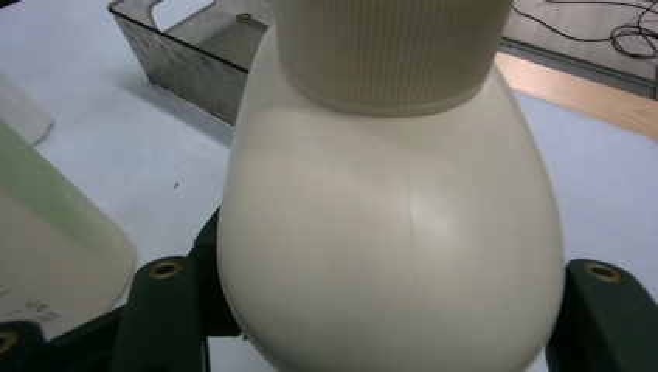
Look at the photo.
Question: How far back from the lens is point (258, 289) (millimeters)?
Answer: 64 millimeters.

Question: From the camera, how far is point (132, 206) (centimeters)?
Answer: 26.1 centimeters.

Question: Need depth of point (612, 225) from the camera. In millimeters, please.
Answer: 256 millimeters.

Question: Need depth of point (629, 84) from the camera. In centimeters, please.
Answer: 133.1 centimeters.

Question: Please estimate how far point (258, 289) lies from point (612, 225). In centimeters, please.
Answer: 30.0 centimeters.

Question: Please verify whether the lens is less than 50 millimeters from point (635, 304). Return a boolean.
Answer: False

